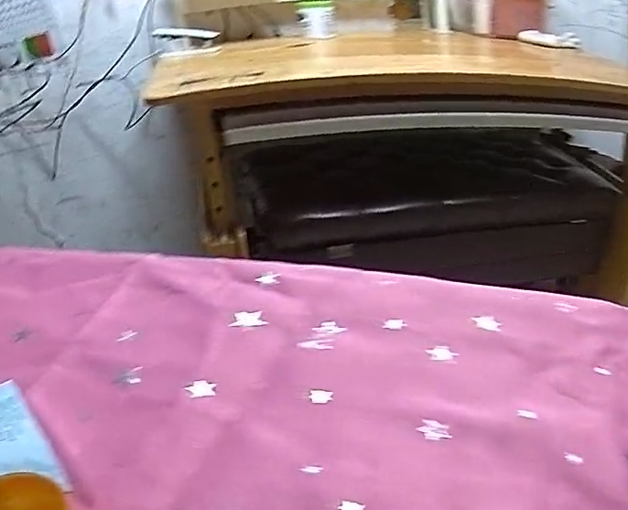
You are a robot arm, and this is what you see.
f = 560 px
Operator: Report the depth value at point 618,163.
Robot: Looks like 150.7 centimetres.
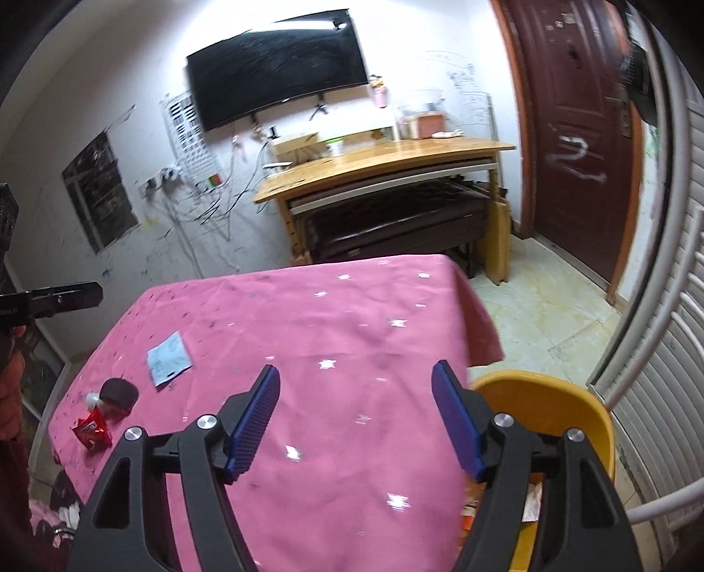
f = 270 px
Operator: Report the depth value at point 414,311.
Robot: Looks like 26.9 centimetres.
